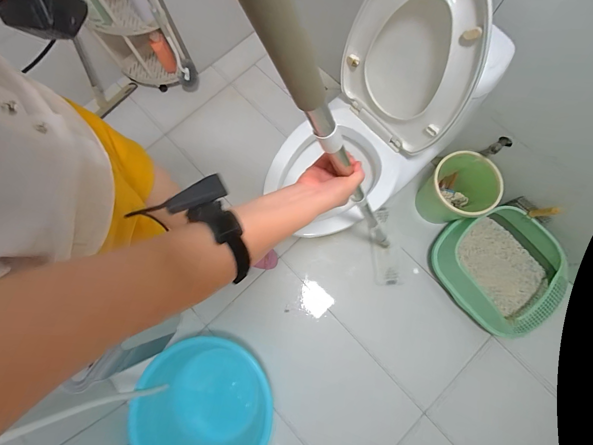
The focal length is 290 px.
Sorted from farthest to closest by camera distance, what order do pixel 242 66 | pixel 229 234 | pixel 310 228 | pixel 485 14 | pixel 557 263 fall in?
pixel 242 66 > pixel 557 263 > pixel 310 228 > pixel 485 14 > pixel 229 234

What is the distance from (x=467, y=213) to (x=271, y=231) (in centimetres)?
82.4

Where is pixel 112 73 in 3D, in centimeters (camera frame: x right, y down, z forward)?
(-77.8, -62.8, 122.2)

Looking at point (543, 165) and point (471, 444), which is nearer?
point (543, 165)

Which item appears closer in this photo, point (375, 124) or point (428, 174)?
point (375, 124)

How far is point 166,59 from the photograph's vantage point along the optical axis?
120.4cm

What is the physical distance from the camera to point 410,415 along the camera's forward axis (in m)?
1.10

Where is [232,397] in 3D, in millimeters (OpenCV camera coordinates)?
(-229, 629, 1039)

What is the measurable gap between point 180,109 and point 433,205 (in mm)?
1159

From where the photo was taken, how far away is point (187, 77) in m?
1.23

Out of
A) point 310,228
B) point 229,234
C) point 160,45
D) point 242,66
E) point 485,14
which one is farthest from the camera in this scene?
point 242,66

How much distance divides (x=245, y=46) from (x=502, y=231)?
4.269 ft

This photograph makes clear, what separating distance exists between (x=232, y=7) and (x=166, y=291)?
1300 mm

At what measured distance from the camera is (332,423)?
43.55 inches

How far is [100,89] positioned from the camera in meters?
1.24

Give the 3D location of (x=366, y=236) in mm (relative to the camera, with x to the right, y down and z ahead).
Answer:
(283, 55, 1164)

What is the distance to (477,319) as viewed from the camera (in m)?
1.01

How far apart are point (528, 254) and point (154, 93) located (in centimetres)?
167.0

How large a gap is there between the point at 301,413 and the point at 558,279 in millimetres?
1039

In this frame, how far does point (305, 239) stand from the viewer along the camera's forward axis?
124.3cm

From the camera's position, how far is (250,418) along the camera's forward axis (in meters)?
0.99

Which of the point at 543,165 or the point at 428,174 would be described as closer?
the point at 543,165

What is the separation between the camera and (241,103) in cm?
132.4
